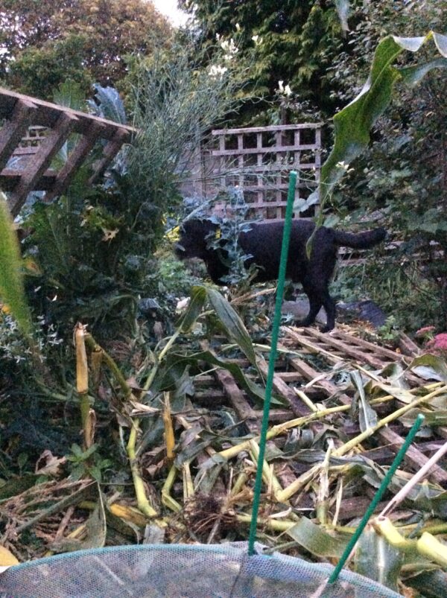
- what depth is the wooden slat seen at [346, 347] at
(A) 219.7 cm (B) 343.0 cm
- (B) 343.0 cm
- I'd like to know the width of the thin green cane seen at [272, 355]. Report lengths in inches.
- 0.4 in
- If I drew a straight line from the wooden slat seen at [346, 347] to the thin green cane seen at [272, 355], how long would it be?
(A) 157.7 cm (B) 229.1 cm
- (A) 157.7 cm
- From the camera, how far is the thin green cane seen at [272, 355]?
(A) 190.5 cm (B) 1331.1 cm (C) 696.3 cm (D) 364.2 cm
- (A) 190.5 cm
